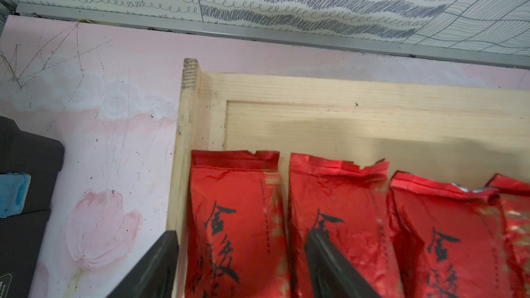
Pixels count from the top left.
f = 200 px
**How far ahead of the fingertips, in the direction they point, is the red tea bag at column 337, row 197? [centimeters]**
Roughly 1.2 cm.

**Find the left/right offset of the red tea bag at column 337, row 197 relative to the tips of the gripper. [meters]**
Right 0.047 m.

